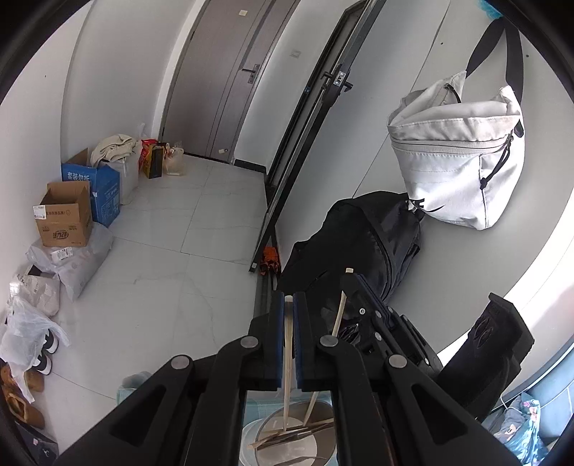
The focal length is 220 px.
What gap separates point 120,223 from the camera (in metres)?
1.00

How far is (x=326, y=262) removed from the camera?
47.0 centimetres

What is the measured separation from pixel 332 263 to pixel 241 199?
139.2 centimetres

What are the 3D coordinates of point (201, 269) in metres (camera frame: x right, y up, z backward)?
(-0.421, -0.123, -1.030)

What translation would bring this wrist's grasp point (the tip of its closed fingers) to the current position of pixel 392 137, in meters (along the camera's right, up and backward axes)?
(0.146, 0.182, -0.123)

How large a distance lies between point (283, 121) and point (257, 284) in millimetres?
1673

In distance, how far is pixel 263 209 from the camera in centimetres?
170.3

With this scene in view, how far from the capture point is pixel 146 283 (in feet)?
2.74

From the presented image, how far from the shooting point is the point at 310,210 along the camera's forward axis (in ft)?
3.30

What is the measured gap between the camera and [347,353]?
68 millimetres

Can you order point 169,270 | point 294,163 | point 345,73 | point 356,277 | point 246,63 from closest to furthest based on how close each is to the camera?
point 356,277
point 345,73
point 294,163
point 169,270
point 246,63

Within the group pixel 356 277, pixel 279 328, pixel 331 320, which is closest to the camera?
pixel 279 328

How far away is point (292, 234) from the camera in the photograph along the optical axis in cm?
116.2

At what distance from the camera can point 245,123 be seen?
1.95 metres

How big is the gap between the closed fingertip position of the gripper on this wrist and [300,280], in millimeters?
430

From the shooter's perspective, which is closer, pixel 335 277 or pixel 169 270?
pixel 335 277

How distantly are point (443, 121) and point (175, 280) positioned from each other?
3.480 ft

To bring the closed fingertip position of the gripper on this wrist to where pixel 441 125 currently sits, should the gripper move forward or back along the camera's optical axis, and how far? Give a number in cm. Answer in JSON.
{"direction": "forward", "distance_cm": 4.6}

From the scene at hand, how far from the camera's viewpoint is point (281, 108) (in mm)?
1875

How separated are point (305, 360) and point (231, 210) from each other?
1.53 metres

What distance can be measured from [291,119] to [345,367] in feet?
6.94

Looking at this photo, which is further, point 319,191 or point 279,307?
point 319,191

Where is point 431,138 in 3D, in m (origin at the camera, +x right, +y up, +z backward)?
(0.173, 0.127, -0.200)

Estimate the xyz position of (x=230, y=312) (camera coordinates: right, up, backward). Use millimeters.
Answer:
(-247, -296, -917)

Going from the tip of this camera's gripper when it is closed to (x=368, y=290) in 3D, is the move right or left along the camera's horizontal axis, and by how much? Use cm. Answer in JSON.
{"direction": "right", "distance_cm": 6.9}

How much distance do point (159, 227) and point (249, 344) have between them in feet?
4.20
